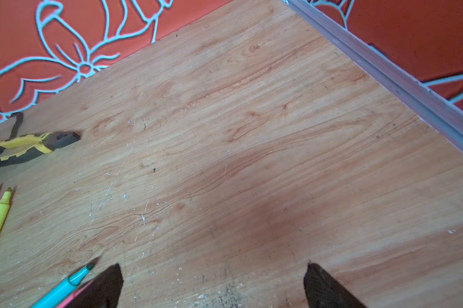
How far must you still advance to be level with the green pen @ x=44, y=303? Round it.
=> About 6 cm
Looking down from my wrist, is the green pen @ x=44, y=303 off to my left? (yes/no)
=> Yes
